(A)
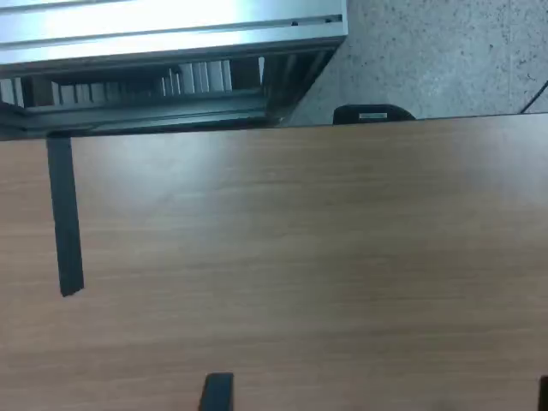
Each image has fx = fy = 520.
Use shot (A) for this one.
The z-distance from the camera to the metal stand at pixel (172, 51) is 48.1 cm.
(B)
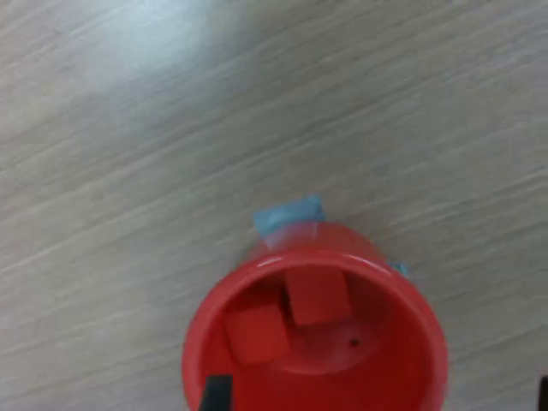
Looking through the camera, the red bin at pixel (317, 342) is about 26.0 cm away.
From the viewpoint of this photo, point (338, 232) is 22.9 cm away.
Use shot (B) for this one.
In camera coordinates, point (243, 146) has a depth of 24.7 cm.
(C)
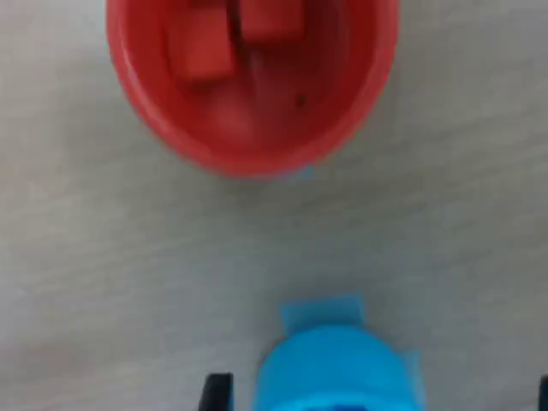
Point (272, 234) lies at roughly 26.8 cm from the camera.
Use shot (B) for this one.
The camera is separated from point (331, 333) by 25.9 cm.
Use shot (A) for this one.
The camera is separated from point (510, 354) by 55.4 cm.
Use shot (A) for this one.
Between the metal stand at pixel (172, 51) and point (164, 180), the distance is 12.4 cm.
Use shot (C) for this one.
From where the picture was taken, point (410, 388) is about 23.9 cm away.
